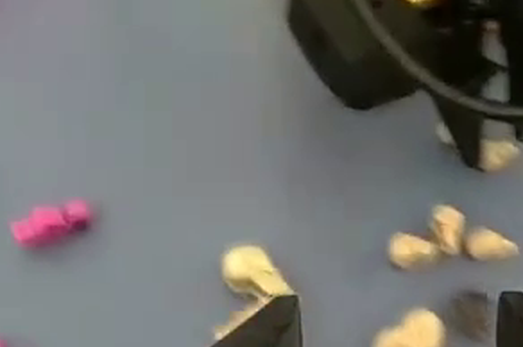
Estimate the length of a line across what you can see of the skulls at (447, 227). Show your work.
Physical span ≈ 2.6 cm
Opposite edges: (447, 204), (447, 254)
Span in the image = 254 − 204 = 50 px
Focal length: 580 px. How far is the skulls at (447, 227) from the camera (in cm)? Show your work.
Depth = focal length × physical span / span in the image = 580 × 2.6 / 50 = 30.2 cm
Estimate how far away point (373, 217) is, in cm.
30.2
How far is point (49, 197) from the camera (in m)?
0.29
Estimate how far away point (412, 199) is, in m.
0.31
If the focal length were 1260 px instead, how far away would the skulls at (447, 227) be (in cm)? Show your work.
Depth = focal length × physical span / span in the image = 1260 × 2.6 / 50 = 65.5 cm
